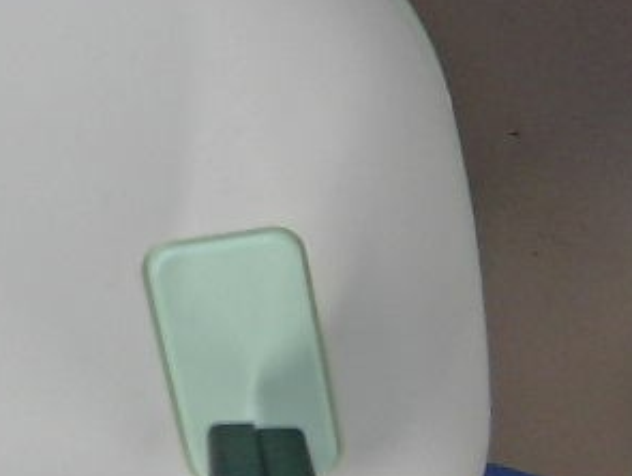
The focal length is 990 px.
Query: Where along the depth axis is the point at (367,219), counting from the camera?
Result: 0.159 meters
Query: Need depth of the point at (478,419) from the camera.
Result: 0.185 meters
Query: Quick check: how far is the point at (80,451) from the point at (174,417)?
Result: 0.018 meters
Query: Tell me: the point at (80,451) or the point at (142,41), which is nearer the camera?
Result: the point at (142,41)
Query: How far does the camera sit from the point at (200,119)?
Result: 0.150 meters
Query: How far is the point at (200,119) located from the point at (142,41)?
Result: 0.015 meters
